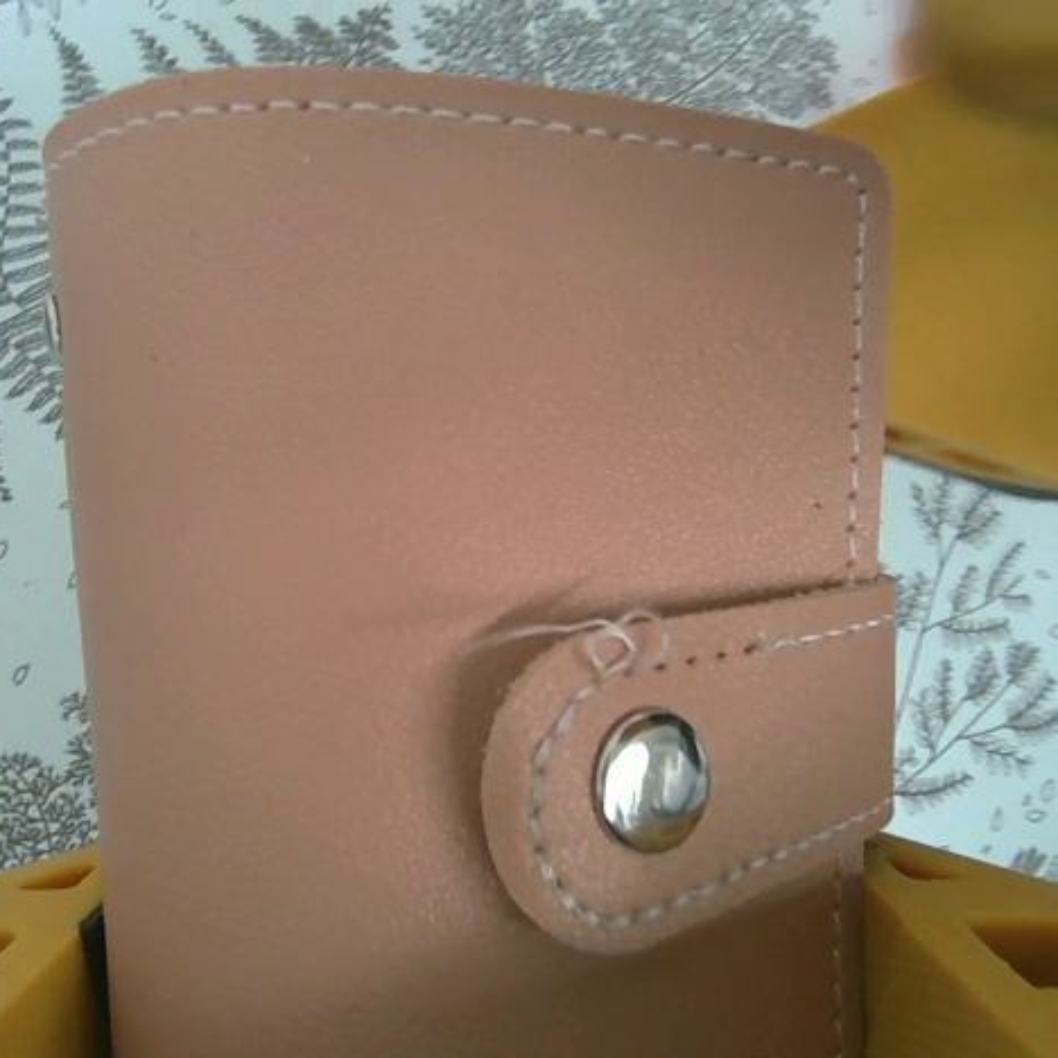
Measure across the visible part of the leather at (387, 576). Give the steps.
Physical span ≈ 6.3 cm
Edge pixels: (80, 576), (876, 576)
Apparent span = 876 − 80 = 796 px
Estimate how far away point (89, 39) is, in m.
0.204
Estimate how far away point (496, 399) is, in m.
0.062
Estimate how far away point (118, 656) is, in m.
0.064
